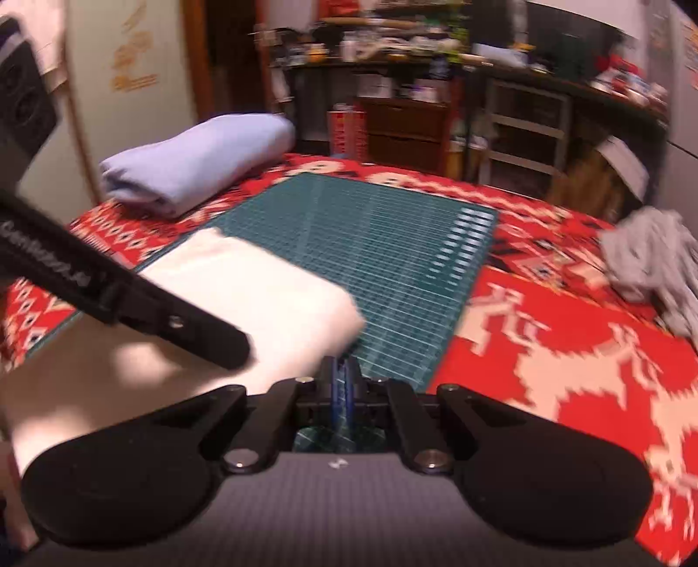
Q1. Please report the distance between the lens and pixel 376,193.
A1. 40.0 cm

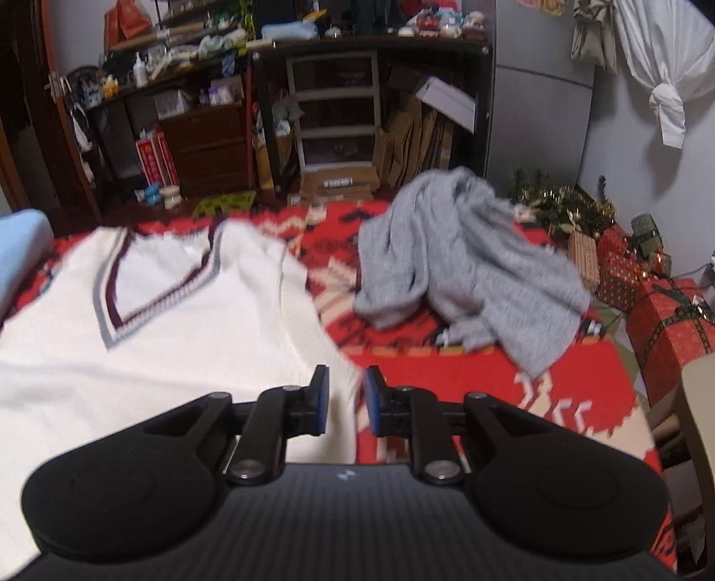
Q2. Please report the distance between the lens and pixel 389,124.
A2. 146.8 cm

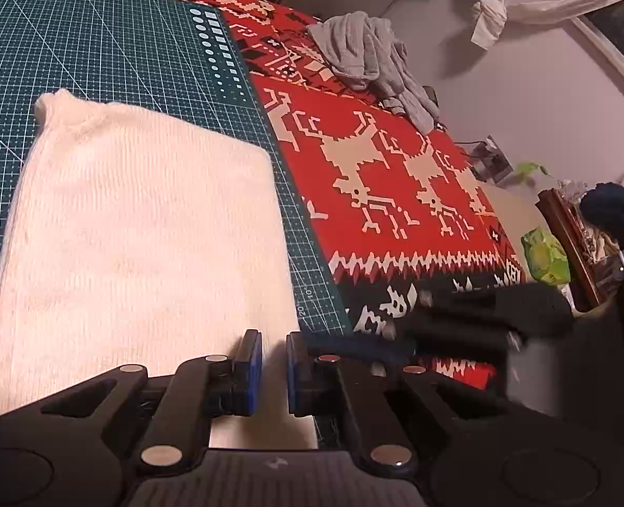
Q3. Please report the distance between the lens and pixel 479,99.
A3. 137.9 cm

